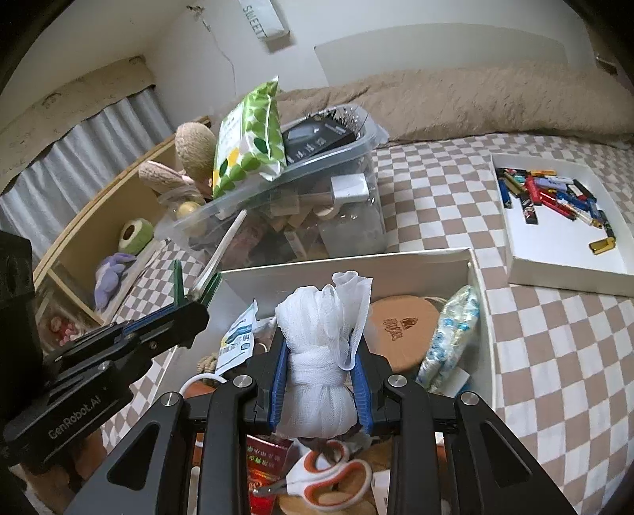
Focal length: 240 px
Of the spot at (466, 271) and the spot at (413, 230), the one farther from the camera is the spot at (413, 230).
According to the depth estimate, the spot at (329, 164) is 25 centimetres from the camera.
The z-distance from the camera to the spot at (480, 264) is 29 centimetres.
